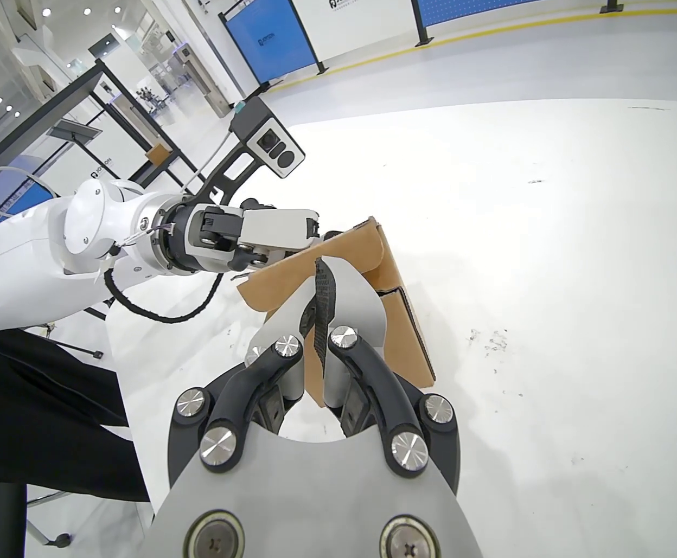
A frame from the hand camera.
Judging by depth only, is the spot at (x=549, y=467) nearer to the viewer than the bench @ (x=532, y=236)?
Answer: yes
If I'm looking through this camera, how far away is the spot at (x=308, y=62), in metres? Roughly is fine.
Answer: approx. 3.03 m
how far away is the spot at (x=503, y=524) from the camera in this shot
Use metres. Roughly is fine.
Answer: approx. 0.13 m
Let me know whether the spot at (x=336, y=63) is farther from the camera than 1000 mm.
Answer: yes
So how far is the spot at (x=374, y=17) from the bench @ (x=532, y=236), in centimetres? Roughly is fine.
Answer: approx. 337 cm
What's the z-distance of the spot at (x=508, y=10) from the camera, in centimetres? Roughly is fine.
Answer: approx. 197 cm
